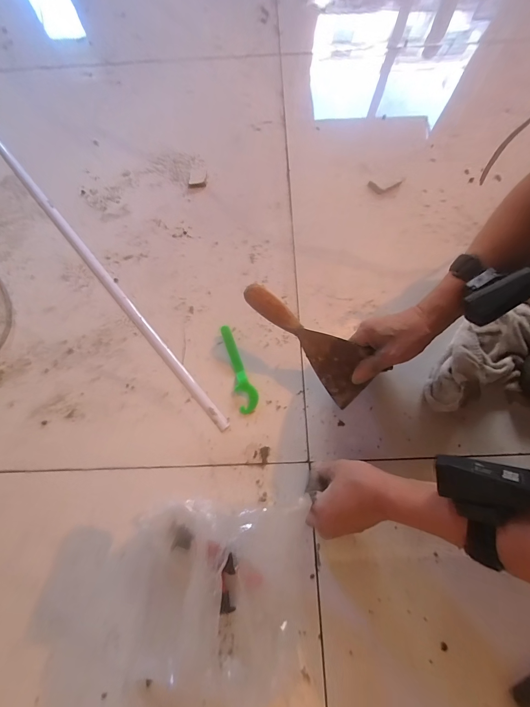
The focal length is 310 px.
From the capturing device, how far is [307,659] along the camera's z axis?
0.386 m

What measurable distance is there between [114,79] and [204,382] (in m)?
0.608

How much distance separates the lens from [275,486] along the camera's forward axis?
440 mm

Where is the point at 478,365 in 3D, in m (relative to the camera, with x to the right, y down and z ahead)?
(0.295, 0.017, 0.439)

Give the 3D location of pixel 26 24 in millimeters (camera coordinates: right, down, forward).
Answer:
(-469, -645, 621)

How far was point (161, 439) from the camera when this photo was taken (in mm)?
460

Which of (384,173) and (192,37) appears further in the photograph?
(192,37)

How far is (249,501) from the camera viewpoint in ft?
1.426

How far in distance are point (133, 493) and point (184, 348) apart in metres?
0.222

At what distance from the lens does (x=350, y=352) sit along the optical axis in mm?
420

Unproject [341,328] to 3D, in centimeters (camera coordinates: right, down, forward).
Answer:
(12.2, -3.8, 50.2)

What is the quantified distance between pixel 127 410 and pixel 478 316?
477mm

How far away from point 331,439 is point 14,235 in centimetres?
63.2

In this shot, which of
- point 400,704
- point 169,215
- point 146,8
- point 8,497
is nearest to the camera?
point 400,704

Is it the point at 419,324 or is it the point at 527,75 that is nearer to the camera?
the point at 419,324

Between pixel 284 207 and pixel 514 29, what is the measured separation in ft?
2.555

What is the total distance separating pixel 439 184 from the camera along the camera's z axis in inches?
22.10

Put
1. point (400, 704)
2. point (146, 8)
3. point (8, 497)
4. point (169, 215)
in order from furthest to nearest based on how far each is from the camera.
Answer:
point (146, 8)
point (169, 215)
point (8, 497)
point (400, 704)

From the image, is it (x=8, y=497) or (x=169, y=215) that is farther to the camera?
(x=169, y=215)

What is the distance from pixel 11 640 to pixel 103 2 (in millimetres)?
1116

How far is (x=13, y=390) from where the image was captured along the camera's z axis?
47.2 centimetres

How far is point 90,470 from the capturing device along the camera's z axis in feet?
1.472

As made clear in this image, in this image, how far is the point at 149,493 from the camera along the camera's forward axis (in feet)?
1.424
